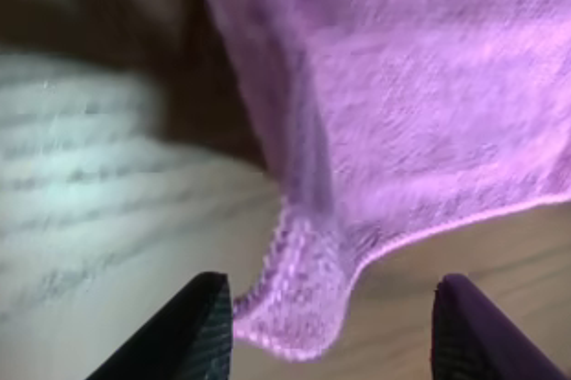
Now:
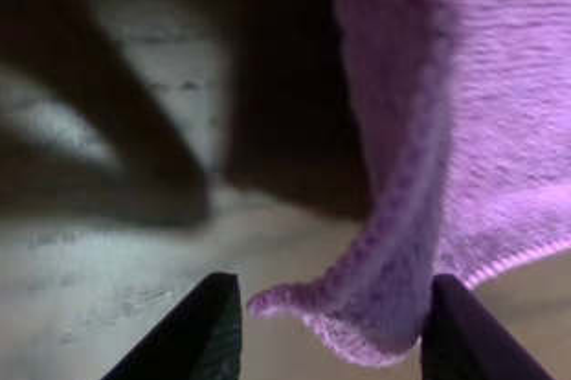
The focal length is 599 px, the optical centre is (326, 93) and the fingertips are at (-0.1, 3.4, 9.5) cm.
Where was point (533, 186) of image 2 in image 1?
[403, 178]
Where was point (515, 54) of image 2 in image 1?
[366, 72]
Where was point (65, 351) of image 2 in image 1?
[3, 327]
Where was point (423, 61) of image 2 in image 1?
[289, 92]
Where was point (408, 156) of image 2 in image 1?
[293, 165]
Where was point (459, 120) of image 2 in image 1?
[327, 127]
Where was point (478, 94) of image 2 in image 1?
[339, 106]
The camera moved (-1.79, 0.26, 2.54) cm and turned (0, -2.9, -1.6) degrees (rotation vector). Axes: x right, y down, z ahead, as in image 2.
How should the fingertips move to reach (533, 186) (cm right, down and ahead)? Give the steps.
Same point in image 1: (403, 178)
Lens distortion: small
Corrected for the turn = (403, 178) rotated by (0, 2.9, 1.6) degrees = (432, 181)
Parallax in x = 432 - 533 = -101 px
Pixels from centre = 432 - 326 = 106 px
Depth = (focal length * move right - pixels from centre * move ahead) / parallax = (599 * (-1.79) - 106 * 2.54) / (-101) = (-1072.21 - 269.24) / (-101) = -1341.45 / (-101) = 13.3 cm
Right of the camera = (x - centre x) * depth / focal length = (533 - 326) * 13.3 / 599 = 4.6 cm
Down from the camera = (y - centre y) * depth / focal length = (186 - 93) * 13.3 / 599 = 2.1 cm
From the fingertips = (right, down, depth) - fingertips = (4.6, 2.1, 13.3) - (-0.1, 3.4, 9.5) = (4.7, -1.3, 3.8) cm
If I closed now, would that point be between the fingertips? no
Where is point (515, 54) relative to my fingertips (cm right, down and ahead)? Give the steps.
Same point in image 1: (366, 72)
Lens distortion: small
Corrected for the turn = (366, 72) rotated by (0, 2.9, 1.6) degrees = (397, 73)
Parallax in x = 397 - 515 = -118 px
Pixels from centre = 397 - 326 = 71 px
Depth = (focal length * move right - pixels from centre * move ahead) / parallax = (599 * (-1.79) - 71 * 2.54) / (-118) = (-1072.21 - 180.34) / (-118) = -1252.55 / (-118) = 10.6 cm
Right of the camera = (x - centre x) * depth / focal length = (515 - 326) * 10.6 / 599 = 3.3 cm
Down from the camera = (y - centre y) * depth / focal length = (54 - 93) * 10.6 / 599 = -0.7 cm
From the fingertips = (right, down, depth) - fingertips = (3.3, -0.7, 10.6) - (-0.1, 3.4, 9.5) = (3.4, -4.1, 1.1) cm
If I closed now, would that point be between the fingertips? no
